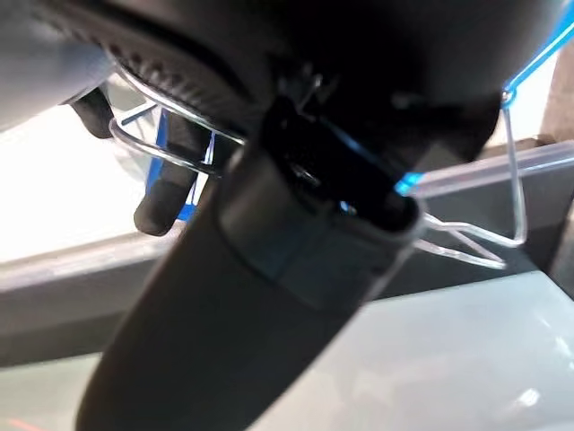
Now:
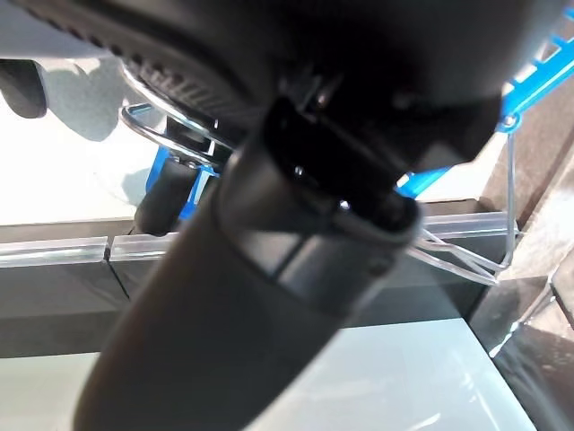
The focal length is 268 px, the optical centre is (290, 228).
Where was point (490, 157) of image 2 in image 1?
[540, 88]
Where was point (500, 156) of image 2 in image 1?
[553, 86]
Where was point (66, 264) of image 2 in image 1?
[147, 255]
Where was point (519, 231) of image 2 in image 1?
out of view
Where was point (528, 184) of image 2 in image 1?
out of view
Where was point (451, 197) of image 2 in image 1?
[504, 139]
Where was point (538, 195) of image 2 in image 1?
out of view
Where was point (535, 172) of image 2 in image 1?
out of view
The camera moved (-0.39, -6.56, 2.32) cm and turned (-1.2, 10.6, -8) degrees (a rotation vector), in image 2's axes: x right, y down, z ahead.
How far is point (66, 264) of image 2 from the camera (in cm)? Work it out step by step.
Same point in image 1: (147, 255)
Lens distortion: small
Corrected for the turn = (147, 255) rotated by (1.2, -10.6, 8) degrees = (73, 226)
Disparity in y = 226 - 264 = -38 px
Pixels from centre = 226 - 228 = -2 px
Depth = (focal length * move down - pixels from centre * move ahead) / disparity = (268 * (-6.56) - (-2) * 2.32) / (-38) = (-1758.08 - (-4.64)) / (-38) = -1753.44 / (-38) = 46.1 cm
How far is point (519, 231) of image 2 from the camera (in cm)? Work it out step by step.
Same point in image 1: out of view, so can't triangulate
Depth ≈ 48.4 cm
